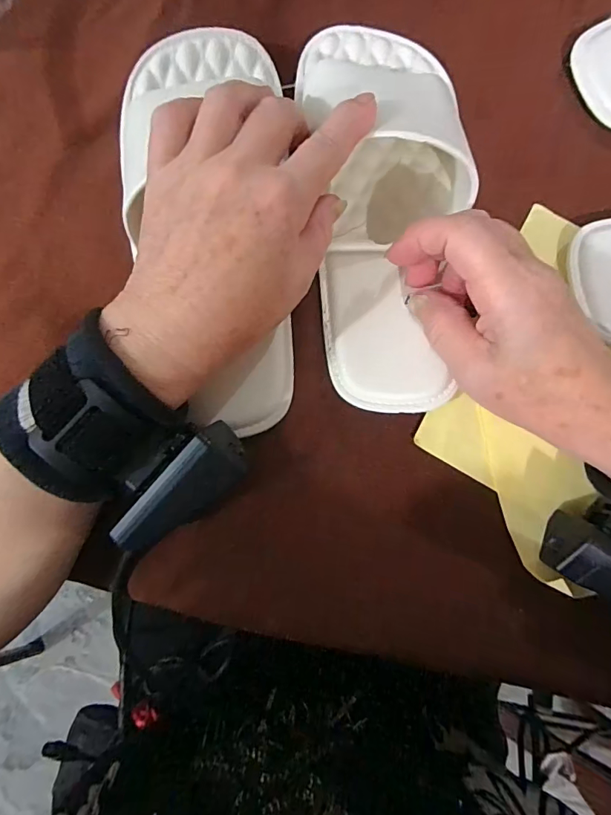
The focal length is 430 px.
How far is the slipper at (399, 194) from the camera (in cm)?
23.8
